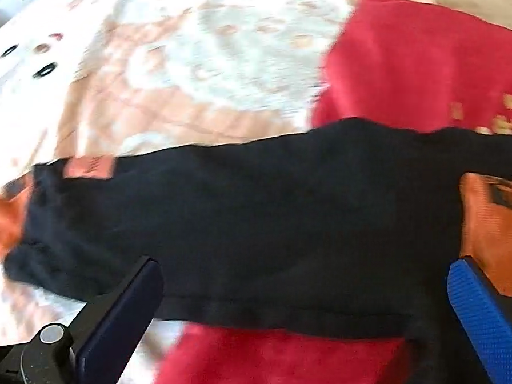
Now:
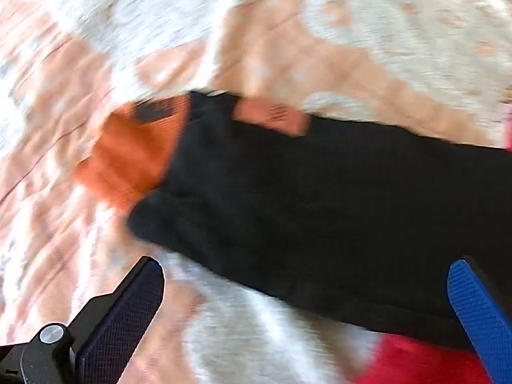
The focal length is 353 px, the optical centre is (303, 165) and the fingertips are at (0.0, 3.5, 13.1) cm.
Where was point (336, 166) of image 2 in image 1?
[131, 194]
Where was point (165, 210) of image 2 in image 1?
[20, 257]
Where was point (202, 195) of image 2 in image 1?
[43, 241]
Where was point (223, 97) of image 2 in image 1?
[56, 163]
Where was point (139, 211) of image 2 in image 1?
[7, 261]
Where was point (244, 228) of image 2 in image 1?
[67, 257]
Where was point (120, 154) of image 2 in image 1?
out of view
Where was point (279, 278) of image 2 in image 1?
[92, 289]
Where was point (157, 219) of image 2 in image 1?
[16, 264]
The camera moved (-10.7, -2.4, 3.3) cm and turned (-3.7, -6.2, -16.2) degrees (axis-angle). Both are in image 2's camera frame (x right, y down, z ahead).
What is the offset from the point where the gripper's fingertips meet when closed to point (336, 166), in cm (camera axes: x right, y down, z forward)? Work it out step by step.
Same point in image 1: (131, 194)
Lens distortion: too large to triangulate
Depth ≈ 19.3 cm
Right of the camera = (x - centre x) · depth / focal length = (336 - 303) · 19.3 / 353 = 1.8 cm
Down from the camera = (y - centre y) · depth / focal length = (166 - 165) · 19.3 / 353 = 0.1 cm
From the fingertips = (right, down, depth) - fingertips = (1.8, 0.1, 19.3) - (0.0, 3.5, 13.1) = (1.8, -3.4, 6.2) cm
Between the fingers? no
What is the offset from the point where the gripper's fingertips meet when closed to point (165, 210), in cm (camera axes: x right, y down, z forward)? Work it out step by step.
Same point in image 1: (20, 257)
Lens distortion: too large to triangulate
Depth ≈ 15.8 cm
Right of the camera ≈ -6.6 cm
Down from the camera ≈ 2.2 cm
From the fingertips = (right, down, depth) - fingertips = (-6.6, 2.2, 15.8) - (0.0, 3.5, 13.1) = (-6.6, -1.3, 2.7) cm
Between the fingers? no
